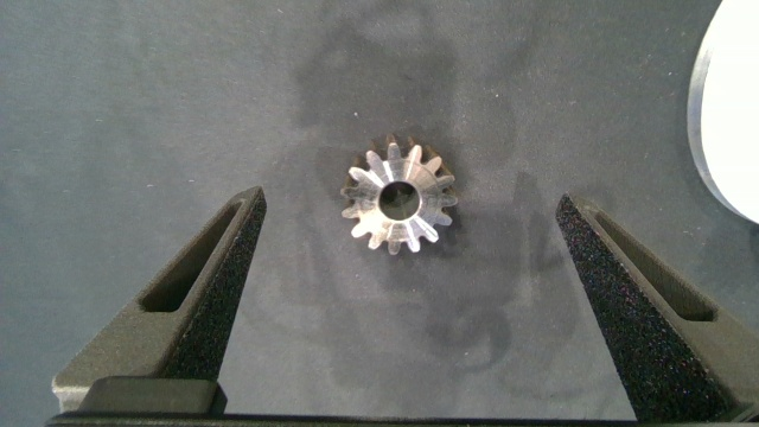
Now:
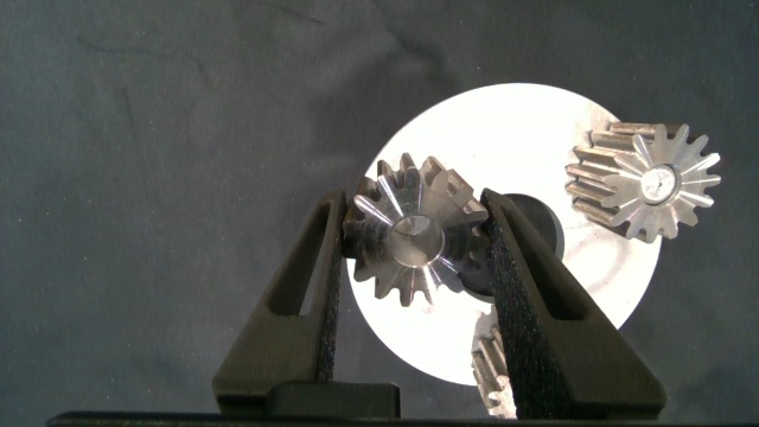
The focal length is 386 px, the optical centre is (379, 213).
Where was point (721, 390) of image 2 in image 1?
out of view
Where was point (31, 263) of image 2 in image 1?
out of view
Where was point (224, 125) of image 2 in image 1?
out of view
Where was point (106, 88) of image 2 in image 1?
out of view
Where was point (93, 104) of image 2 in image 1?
out of view
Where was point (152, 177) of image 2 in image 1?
out of view
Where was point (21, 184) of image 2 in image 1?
out of view
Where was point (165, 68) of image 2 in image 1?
out of view
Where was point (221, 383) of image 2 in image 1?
on the gripper
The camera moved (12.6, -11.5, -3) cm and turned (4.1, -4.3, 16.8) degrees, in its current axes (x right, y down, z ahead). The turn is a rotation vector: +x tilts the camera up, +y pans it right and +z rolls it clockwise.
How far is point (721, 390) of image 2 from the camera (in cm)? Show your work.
In image 1: out of view, so can't triangulate
Depth by eye ≈ 20.4 cm
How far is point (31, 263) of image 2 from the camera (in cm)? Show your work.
In image 1: out of view, so can't triangulate
Depth by eye ≈ 17.2 cm
